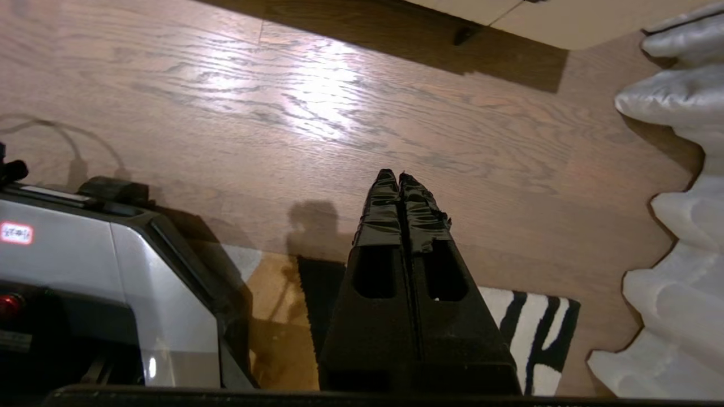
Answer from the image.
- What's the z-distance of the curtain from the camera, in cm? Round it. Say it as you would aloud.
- Sixty-eight centimetres
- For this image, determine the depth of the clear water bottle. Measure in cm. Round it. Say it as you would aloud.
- Clear water bottle not visible
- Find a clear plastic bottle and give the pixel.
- Not in frame
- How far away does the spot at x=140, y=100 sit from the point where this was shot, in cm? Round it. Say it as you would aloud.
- Sixty-one centimetres
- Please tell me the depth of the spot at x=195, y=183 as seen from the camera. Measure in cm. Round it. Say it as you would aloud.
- Sixty-four centimetres
